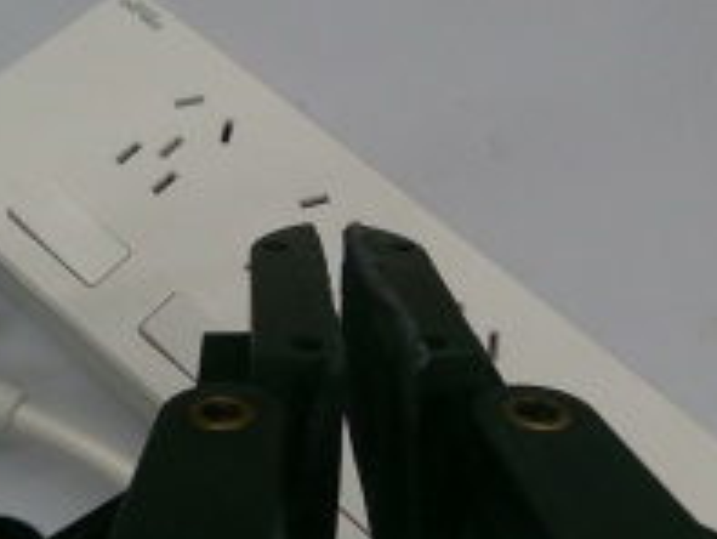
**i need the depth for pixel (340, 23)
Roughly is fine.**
About 27cm.

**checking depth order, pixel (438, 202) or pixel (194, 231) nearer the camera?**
Pixel (194, 231), I think.

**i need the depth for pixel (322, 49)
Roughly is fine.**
Depth: 26cm.

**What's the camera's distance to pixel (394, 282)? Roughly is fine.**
Roughly 9cm from the viewpoint.

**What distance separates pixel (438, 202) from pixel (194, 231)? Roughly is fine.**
Looks like 8cm.

